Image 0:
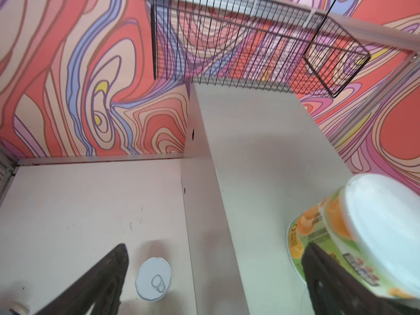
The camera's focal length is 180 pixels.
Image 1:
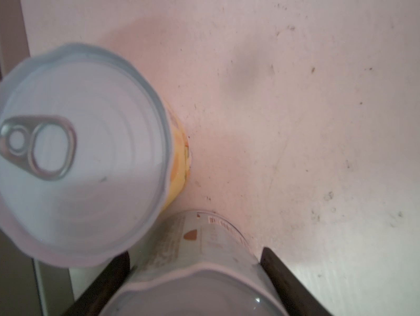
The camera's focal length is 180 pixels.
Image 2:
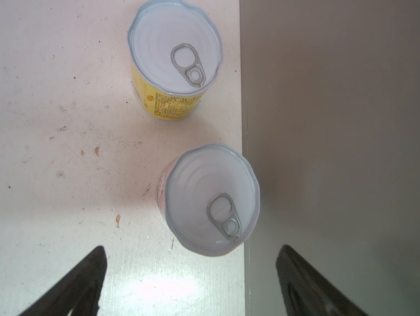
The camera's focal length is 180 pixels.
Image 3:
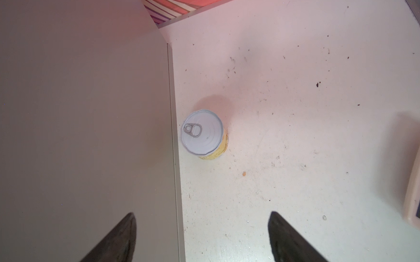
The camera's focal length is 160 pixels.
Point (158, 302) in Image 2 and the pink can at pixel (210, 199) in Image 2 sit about 11.5 cm from each other.
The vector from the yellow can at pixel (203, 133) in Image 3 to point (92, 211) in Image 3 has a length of 17.1 cm.
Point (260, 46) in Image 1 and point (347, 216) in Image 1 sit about 11.5 cm from each other.
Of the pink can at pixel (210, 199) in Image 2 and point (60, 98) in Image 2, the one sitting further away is point (60, 98) in Image 2.
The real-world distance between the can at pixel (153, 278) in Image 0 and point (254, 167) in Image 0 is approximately 32.8 cm.
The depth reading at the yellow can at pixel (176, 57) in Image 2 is 13.7 cm.
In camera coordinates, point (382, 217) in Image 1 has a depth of 12.0 cm.
